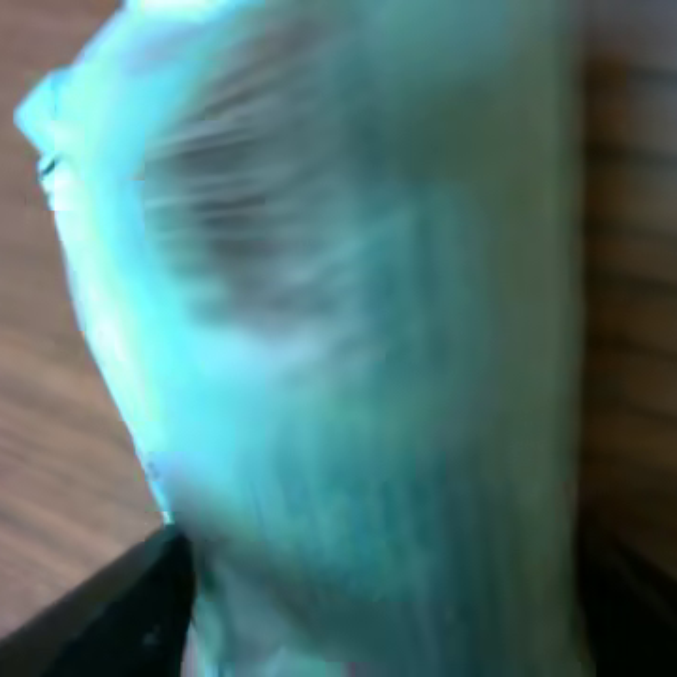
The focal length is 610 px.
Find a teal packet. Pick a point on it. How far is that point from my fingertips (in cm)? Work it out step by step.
Where the fingertips would meet: pixel (378, 560), depth ≈ 9.5 cm
Teal packet: pixel (307, 168), depth ≈ 7.6 cm
Forward = object depth − fingertip depth = 7.6 − 9.5 = -1.9 cm
Right of the fingertips ≈ -0.9 cm
Down from the fingertips ≈ -5.6 cm
Total distance = √(forward² + right² + down²) = √((-1.9)² + (-0.9)² + (-5.6)²) = 6.0 cm
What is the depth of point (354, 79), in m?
0.074
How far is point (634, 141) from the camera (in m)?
0.078
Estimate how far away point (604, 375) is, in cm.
8.7
